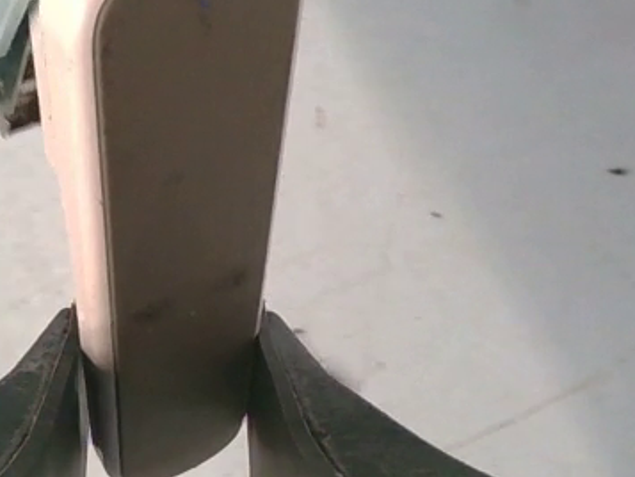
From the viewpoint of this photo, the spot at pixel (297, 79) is 28.3 centimetres away.
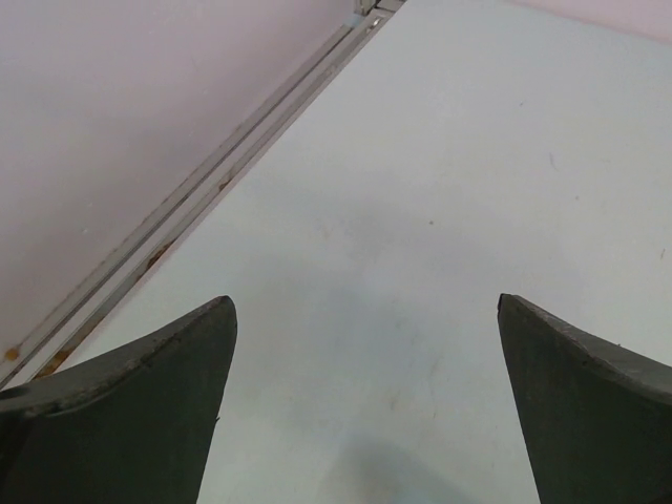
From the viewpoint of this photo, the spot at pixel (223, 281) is 29.5 centimetres away.
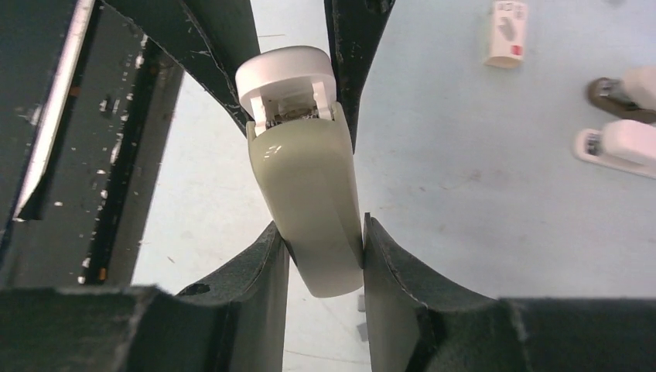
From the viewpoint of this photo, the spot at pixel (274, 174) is 8.9 centimetres away.
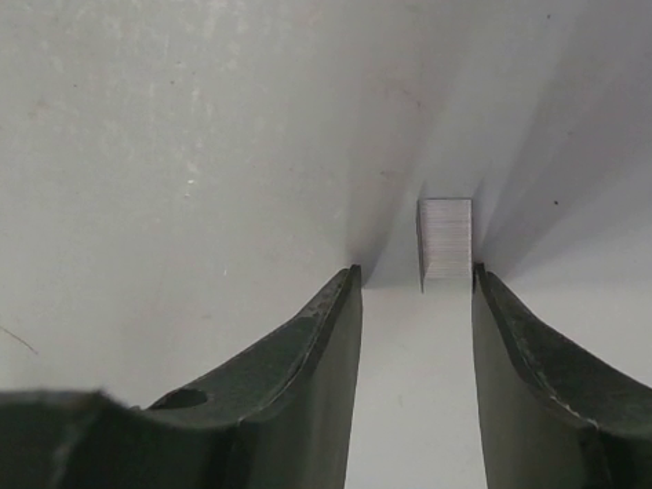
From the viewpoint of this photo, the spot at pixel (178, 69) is 12.0 centimetres away.
